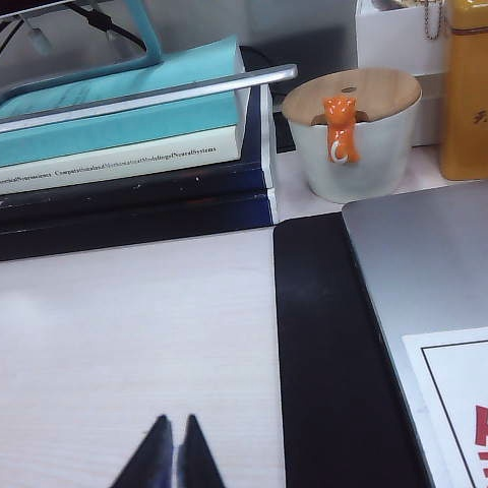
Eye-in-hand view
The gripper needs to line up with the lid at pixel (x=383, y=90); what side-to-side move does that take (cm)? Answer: In the left-right direction, the lid at pixel (x=383, y=90) is displaced from the claw by 12.3 cm to the right.
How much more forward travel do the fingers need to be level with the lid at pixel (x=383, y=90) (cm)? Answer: Looking down the gripper's axis, the fingertips are behind the lid at pixel (x=383, y=90) by 30.2 cm.
